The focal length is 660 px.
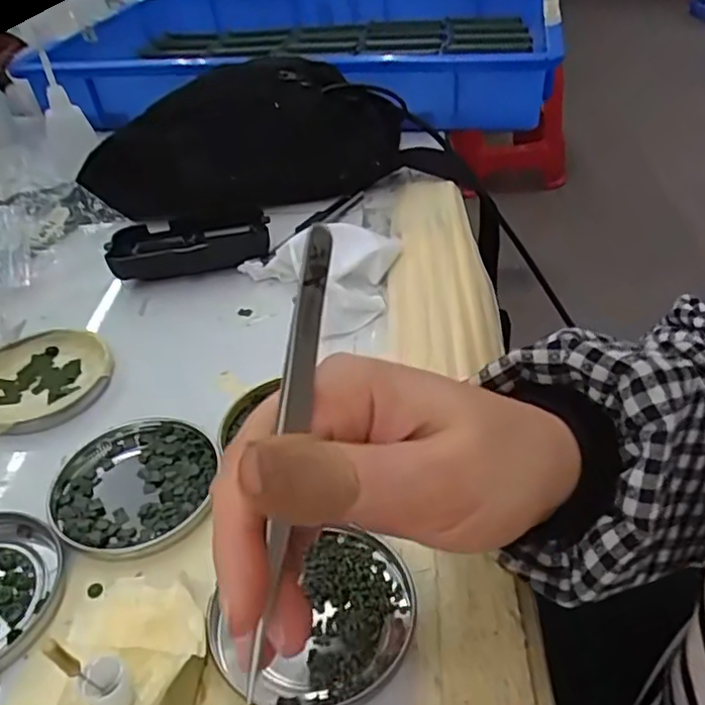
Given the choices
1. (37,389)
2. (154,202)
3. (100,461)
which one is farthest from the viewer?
(154,202)

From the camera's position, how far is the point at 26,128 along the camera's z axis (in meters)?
0.702

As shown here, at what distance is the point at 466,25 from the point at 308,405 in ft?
2.599

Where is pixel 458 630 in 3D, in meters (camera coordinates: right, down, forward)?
(0.041, 0.108, 0.256)

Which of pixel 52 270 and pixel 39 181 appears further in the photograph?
pixel 39 181

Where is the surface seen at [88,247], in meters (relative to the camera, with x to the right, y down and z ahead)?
(-0.195, -0.077, 0.489)

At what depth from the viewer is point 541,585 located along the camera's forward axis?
23.8 cm

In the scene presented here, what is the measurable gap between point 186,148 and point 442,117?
0.239 metres

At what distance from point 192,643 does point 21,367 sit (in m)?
0.251

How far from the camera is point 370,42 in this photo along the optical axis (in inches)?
33.02

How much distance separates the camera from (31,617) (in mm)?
269

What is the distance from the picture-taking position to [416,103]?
582 mm

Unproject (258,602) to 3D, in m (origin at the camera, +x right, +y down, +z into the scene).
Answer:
(-0.023, 0.062, 0.163)

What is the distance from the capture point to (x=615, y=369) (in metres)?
0.223

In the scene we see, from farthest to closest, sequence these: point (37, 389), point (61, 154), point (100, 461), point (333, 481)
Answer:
point (61, 154), point (37, 389), point (100, 461), point (333, 481)

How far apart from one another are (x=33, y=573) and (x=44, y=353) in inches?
6.37

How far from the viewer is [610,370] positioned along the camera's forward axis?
0.224 m

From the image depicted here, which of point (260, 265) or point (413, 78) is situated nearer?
point (260, 265)

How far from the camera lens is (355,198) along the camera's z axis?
21.01 inches

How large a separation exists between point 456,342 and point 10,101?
24.96 inches

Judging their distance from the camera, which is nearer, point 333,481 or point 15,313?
point 333,481

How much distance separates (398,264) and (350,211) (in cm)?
9.8

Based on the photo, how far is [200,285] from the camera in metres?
0.462
